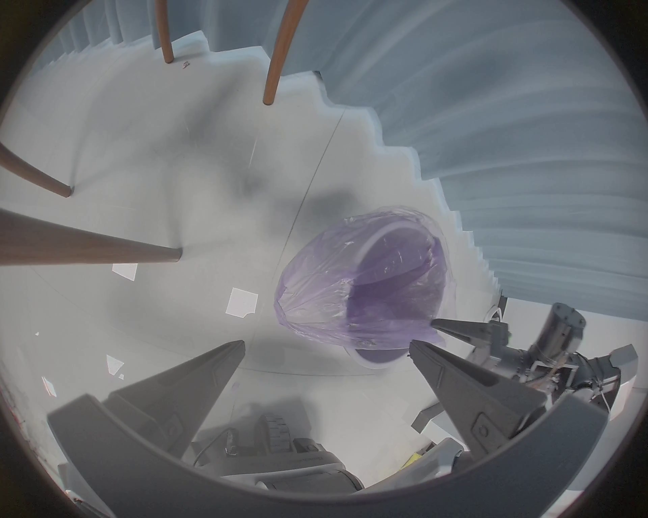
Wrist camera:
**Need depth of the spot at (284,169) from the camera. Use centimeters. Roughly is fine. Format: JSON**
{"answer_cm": 38}

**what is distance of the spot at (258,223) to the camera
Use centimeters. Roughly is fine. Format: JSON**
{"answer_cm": 37}

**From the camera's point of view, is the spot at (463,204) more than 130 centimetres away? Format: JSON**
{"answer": false}

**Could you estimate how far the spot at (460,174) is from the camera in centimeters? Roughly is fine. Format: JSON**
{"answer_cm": 50}

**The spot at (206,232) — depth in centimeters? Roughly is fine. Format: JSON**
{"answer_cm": 32}

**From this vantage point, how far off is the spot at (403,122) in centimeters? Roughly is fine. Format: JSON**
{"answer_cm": 37}

